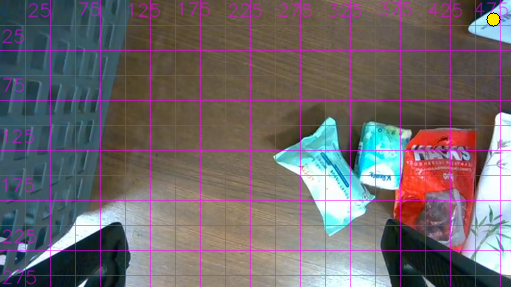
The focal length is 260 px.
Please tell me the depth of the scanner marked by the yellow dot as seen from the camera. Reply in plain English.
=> The scanner marked by the yellow dot appears at a camera distance of 11.1 in.
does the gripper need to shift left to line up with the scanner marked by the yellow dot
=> No
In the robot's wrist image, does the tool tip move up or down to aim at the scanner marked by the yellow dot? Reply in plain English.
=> To point straight at the scanner marked by the yellow dot, the robot's hand shifts in its camera picture up.
